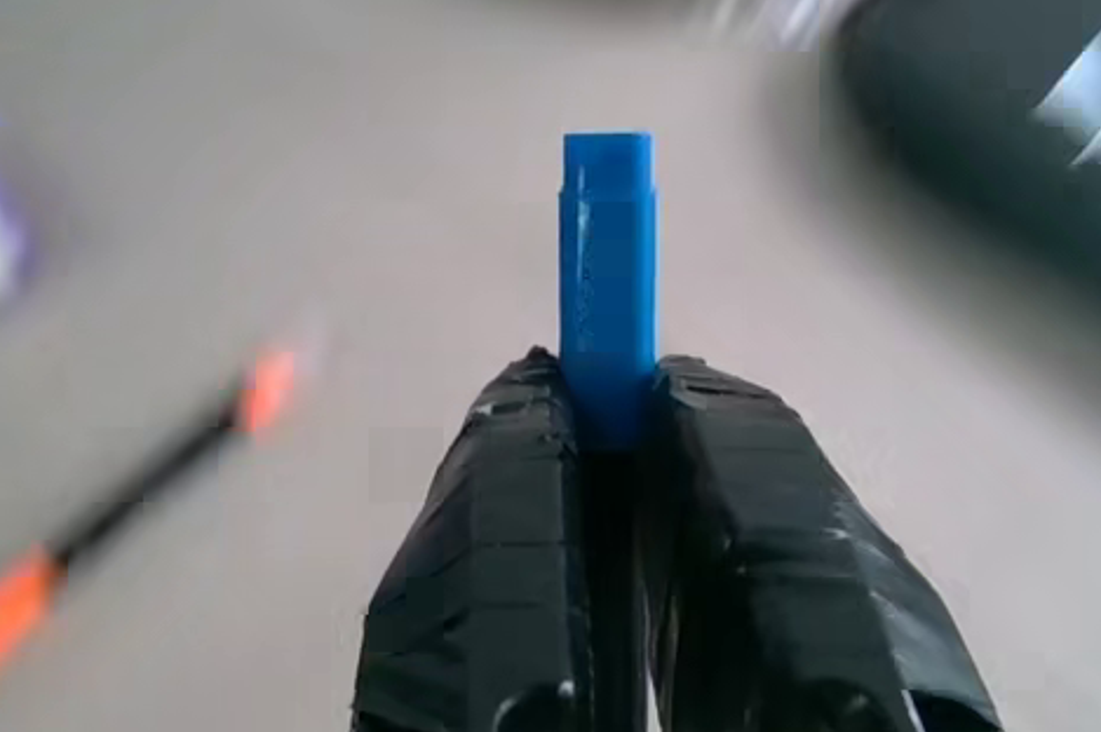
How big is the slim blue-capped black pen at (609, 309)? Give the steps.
True size ≈ 3.1 cm
Endpoints: (609, 132), (609, 446)
Apparent size = 446 − 132 = 314 px
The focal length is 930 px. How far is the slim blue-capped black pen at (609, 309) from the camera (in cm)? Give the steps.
Depth = focal length × true size / apparent size = 930 × 3.1 / 314 = 9.2 cm
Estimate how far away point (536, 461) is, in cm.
7.4
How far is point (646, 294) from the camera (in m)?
0.092
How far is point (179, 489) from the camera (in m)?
0.272
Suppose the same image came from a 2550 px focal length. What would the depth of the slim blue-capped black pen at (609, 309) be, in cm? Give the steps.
Depth = focal length × true size / apparent size = 2550 × 3.1 / 314 = 25.2 cm
